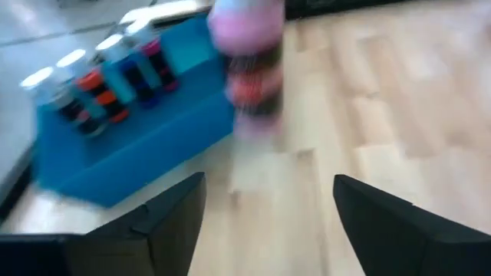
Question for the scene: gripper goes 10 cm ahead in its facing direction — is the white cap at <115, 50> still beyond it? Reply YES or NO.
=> YES
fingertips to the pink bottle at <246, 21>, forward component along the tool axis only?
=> About 0.4 in
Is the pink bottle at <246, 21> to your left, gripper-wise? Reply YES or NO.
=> YES
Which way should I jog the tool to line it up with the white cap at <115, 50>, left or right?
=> Left
